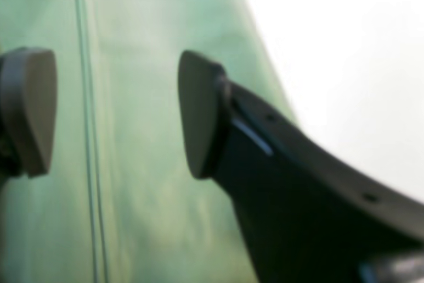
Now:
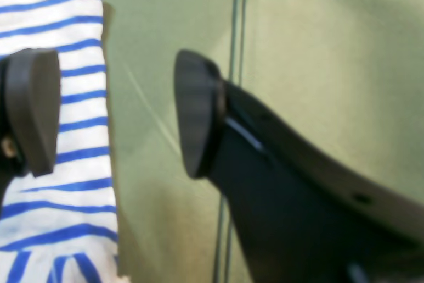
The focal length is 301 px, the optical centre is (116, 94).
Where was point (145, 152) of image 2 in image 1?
hidden
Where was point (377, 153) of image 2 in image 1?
[184, 14]
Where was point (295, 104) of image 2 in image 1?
out of view
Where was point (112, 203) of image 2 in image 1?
hidden
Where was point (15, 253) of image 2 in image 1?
out of view
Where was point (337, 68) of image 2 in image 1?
out of view
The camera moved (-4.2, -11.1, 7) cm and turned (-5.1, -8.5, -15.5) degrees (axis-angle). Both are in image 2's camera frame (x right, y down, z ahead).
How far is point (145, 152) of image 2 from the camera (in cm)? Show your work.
Same point in image 1: hidden, so can't triangulate
Depth ≈ 18.2 cm
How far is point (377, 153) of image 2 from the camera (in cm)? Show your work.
Same point in image 1: (184, 14)
Lens distortion: small
Without the rotation = (184, 14) rotated by (5.1, 8.5, 15.5) degrees = (260, 9)
Shift in y = 9 - 153 = -144 px
Pixels from centre = 9 - 94 = -85 px
Depth = (focal length * move down - pixels from centre * move ahead) / shift = (301 * (-11.1) - (-85) * 7) / (-144) = (-3341.1 - (-595)) / (-144) = -2746.1 / (-144) = 19.1 cm
